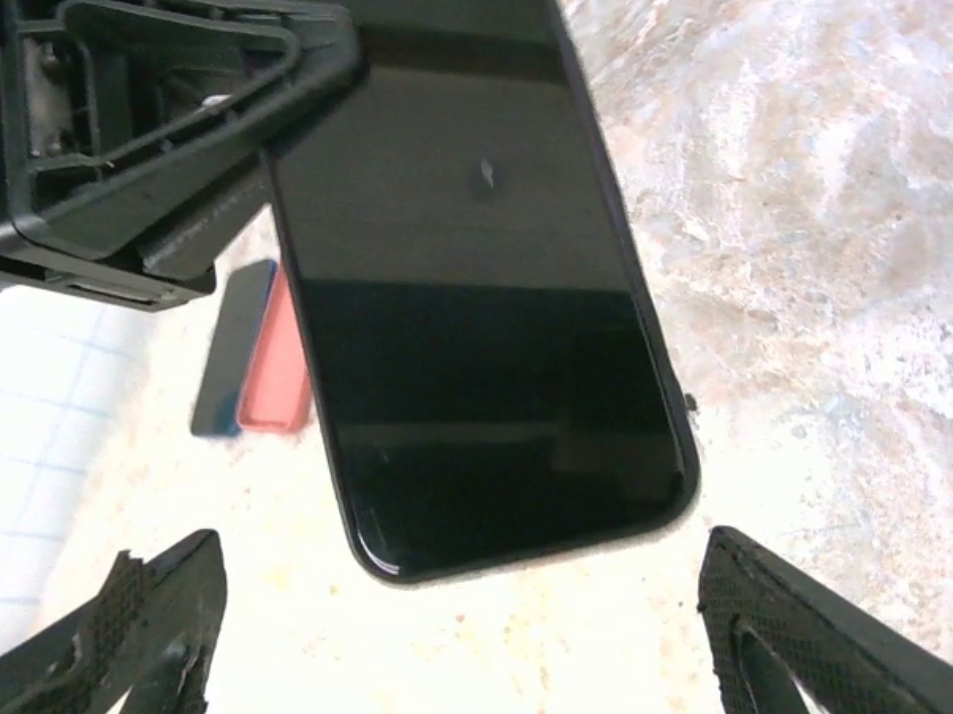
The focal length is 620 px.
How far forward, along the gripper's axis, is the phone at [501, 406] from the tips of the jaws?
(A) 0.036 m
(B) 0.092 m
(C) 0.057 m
A
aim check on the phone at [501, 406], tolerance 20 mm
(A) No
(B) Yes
B
